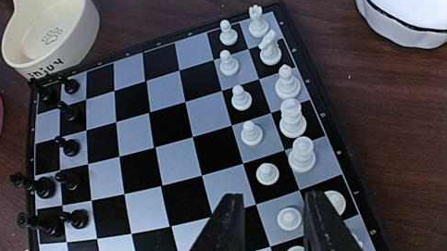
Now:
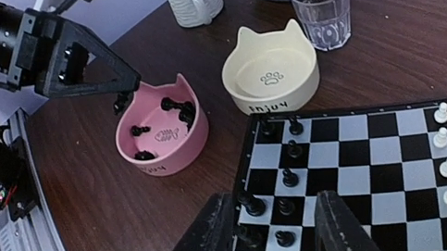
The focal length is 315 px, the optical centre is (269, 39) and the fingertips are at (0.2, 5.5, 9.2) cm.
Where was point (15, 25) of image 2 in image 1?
out of view
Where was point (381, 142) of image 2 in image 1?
[160, 81]
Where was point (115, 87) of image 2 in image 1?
out of view
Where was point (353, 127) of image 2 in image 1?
[129, 70]
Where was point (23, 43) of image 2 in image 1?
out of view
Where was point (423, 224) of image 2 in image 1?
[223, 175]
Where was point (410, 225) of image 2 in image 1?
[207, 178]
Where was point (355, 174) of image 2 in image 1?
[135, 126]
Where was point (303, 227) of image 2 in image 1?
[92, 201]
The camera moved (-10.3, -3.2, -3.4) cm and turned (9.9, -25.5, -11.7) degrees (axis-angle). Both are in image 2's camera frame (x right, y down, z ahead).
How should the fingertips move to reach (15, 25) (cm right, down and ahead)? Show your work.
Same point in image 1: out of view, so can't triangulate
Depth by eye ≈ 21.1 cm
Right of the camera ≈ -22.1 cm
Down from the camera ≈ -1.2 cm
From the fingertips = (right, down, depth) − fingertips = (-22.1, -1.2, 21.1) − (0.2, 5.5, 9.2) = (-22.3, -6.7, 11.9) cm
Between the fingers? no
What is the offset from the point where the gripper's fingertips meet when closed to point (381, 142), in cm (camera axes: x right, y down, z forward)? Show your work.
Same point in image 1: (160, 81)
Lens distortion: too large to triangulate
Depth by eye ≈ 30.2 cm
Right of the camera ≈ 11.7 cm
Down from the camera ≈ 10.7 cm
From the fingertips = (right, down, depth) − fingertips = (11.7, 10.7, 30.2) − (0.2, 5.5, 9.2) = (11.5, 5.2, 21.0) cm
Between the fingers? no
